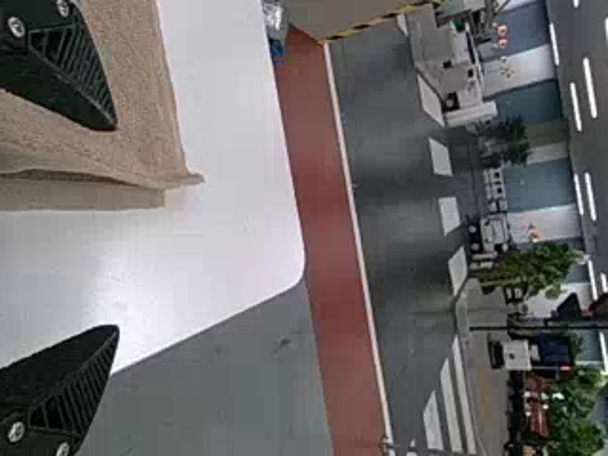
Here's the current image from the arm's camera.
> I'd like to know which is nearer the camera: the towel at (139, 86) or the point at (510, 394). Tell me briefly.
The towel at (139, 86).
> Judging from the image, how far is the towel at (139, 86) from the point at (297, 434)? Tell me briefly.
Around 1.97 m, point to point.
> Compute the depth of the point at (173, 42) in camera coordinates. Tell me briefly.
Around 0.33 m.
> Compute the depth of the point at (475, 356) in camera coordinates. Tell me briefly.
About 6.73 m from the camera.
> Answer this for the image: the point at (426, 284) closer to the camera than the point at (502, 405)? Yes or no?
Yes.
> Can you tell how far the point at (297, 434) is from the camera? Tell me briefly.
Looks like 1.94 m.
